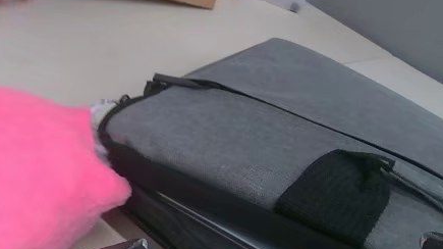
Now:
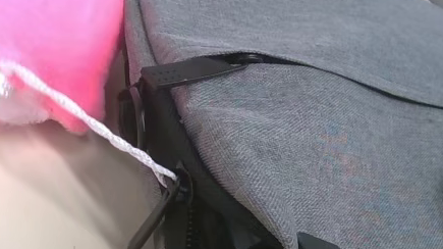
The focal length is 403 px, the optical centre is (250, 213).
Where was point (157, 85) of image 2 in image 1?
moved
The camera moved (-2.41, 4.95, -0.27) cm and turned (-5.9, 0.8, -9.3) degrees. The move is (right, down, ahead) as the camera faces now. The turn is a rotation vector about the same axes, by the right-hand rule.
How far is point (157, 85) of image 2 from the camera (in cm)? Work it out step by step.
Match in image 1: it moved, so can't triangulate
Estimated depth ≈ 11.9 cm
